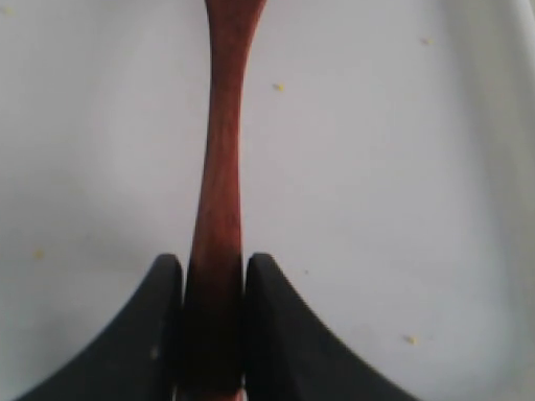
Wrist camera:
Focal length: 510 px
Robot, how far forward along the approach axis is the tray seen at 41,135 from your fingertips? 3.8 cm
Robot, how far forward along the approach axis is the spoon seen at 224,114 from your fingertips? 1.7 cm
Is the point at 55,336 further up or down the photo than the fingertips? down
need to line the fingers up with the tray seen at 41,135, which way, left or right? left
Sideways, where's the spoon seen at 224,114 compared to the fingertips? right: 0.3 cm
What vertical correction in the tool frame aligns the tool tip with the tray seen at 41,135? up: 2.6 cm
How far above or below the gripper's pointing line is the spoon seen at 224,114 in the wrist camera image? up: 3.8 cm
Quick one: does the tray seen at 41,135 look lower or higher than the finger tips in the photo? higher
